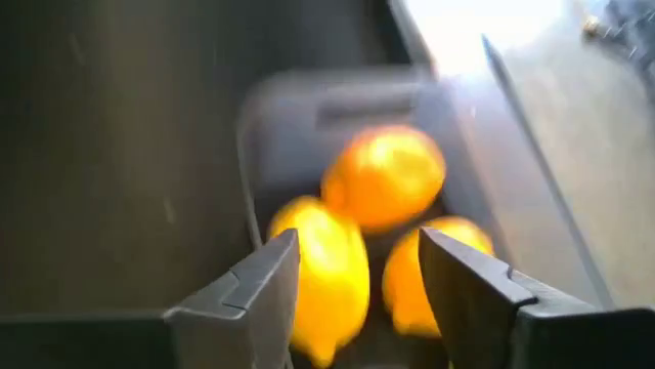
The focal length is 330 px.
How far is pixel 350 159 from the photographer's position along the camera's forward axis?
162mm

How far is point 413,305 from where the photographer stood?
0.494 feet

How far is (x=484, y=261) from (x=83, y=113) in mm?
203

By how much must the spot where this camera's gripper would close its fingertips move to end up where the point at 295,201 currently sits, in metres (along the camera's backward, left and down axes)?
(-0.085, 0.032, -0.009)

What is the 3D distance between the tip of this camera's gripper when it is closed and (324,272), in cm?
3.4

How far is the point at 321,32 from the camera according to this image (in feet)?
0.821

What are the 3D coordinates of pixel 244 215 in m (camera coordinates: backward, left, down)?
(-0.184, 0.049, 0.017)

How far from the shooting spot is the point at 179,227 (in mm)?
171

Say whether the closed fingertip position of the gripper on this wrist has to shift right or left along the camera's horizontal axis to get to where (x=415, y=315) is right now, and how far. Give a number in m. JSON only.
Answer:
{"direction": "right", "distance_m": 0.027}

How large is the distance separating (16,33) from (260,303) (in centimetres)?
22.3

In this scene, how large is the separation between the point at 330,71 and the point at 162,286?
17.3cm

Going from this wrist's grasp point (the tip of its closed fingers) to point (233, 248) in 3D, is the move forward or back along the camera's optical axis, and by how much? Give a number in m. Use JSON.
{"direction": "forward", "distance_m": 0.067}

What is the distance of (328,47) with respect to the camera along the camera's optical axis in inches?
9.71

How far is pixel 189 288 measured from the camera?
0.163m

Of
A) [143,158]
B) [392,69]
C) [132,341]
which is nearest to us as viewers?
[132,341]

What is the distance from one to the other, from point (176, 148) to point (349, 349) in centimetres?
14.4

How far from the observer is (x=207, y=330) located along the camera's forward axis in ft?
0.140

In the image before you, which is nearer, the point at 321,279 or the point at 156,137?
the point at 321,279

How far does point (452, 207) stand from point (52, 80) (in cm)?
24.2

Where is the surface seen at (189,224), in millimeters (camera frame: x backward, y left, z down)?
(-173, 75, 21)

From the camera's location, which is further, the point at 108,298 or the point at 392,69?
the point at 392,69

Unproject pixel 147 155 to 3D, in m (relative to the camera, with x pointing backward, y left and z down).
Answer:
(-0.179, 0.100, -0.016)

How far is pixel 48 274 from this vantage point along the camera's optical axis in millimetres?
147

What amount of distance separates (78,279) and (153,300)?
0.034 meters

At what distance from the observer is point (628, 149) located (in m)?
0.311

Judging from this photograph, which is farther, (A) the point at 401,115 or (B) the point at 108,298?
(A) the point at 401,115

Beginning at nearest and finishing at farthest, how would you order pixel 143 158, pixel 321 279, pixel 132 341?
pixel 132 341 → pixel 321 279 → pixel 143 158
